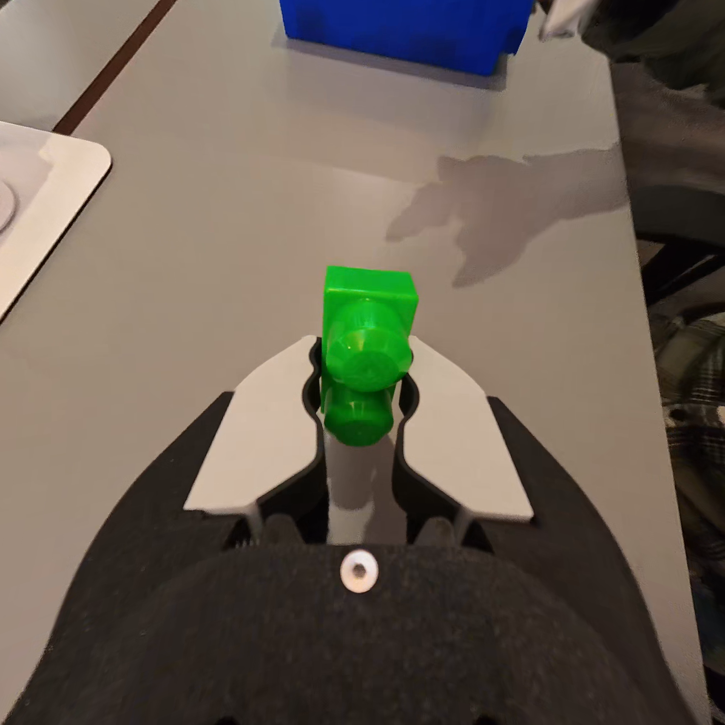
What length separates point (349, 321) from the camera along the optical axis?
0.303ft

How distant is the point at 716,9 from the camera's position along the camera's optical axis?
20.4 cm

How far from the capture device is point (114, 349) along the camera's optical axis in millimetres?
234

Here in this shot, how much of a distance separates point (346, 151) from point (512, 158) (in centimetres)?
18.4

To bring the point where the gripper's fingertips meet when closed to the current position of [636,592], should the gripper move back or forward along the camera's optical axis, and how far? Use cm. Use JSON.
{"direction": "back", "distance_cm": 9.2}

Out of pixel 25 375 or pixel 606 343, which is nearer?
pixel 25 375

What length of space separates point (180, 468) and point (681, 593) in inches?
12.41

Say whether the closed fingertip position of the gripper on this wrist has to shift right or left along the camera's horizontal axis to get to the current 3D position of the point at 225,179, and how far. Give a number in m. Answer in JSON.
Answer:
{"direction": "left", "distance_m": 0.134}

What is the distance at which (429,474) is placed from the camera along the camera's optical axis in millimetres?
70

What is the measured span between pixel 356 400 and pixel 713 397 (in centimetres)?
39.5

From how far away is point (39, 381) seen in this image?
222 mm

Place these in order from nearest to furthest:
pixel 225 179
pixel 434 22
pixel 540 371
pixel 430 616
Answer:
pixel 430 616 → pixel 540 371 → pixel 225 179 → pixel 434 22

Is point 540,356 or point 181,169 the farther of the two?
point 181,169

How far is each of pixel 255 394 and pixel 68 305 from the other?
259 millimetres

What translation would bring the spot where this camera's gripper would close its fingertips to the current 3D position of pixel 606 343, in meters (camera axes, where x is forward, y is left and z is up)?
(0.122, -0.214, 0.007)

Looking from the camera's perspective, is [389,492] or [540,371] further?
[540,371]

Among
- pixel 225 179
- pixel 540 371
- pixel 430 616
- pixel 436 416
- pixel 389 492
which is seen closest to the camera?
pixel 430 616

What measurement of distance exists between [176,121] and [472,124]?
0.327 metres

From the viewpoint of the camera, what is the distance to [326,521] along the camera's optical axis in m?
0.204

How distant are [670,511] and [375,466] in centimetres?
21.7

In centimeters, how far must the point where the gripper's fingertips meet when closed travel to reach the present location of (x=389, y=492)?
12.4

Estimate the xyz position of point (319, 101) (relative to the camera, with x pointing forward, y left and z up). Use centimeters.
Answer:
(34.8, 4.9, 29.9)

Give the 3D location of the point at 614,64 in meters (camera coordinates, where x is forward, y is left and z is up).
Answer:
(1.711, -1.420, 1.675)

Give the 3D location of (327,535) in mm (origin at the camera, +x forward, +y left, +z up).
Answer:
(201, 23, -114)

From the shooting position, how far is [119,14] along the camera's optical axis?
1.237ft

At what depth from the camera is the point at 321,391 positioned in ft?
0.395

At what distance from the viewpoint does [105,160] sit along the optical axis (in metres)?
0.291
